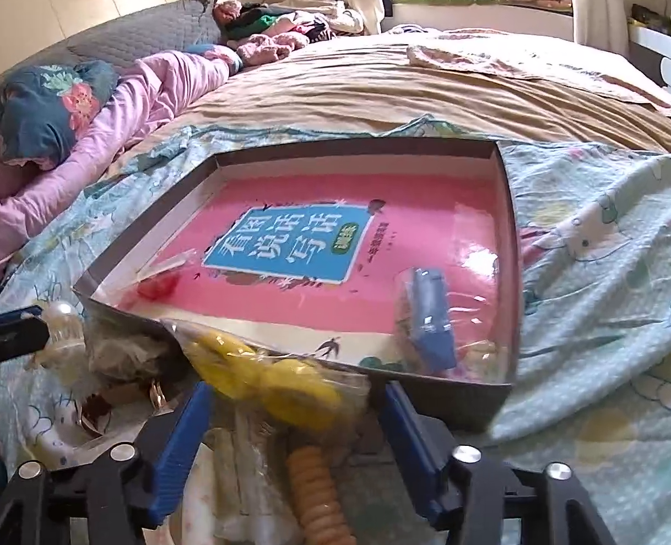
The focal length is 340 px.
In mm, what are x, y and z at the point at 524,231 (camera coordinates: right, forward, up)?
(135, 213, 31)

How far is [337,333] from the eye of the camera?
0.596 ft

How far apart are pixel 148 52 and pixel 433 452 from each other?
1.960 metres

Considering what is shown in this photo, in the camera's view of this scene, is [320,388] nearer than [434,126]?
Yes

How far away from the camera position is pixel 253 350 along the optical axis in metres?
0.133

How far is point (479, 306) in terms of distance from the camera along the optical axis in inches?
6.89

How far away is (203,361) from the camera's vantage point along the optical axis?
0.133 meters

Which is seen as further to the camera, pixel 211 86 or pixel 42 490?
pixel 211 86

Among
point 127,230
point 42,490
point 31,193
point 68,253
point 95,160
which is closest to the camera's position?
point 42,490

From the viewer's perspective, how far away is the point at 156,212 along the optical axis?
295 mm

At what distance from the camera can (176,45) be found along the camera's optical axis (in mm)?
1407

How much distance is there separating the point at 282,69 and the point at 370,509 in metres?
1.250

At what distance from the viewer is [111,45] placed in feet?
3.641

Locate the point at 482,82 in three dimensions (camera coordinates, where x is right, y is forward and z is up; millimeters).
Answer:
(272, 497, 343)

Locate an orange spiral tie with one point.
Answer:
(325, 513)

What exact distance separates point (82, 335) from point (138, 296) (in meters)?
0.083

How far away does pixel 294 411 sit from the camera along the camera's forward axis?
0.403ft

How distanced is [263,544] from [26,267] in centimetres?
54.1
